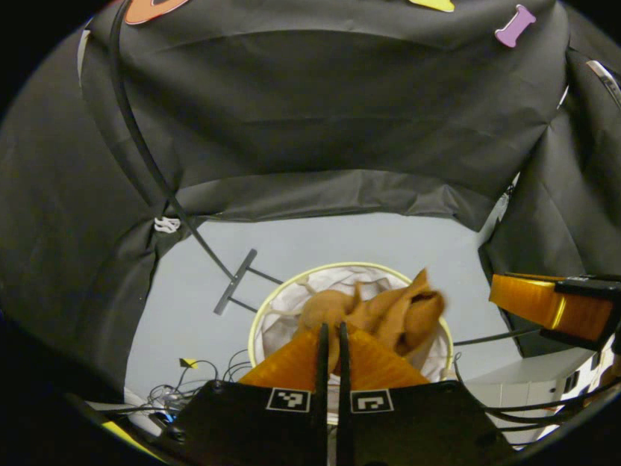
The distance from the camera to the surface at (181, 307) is 0.752 m.
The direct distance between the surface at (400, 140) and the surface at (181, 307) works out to 0.991 m.
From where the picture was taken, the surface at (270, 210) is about 0.892 m away.
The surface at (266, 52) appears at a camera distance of 0.356 m.
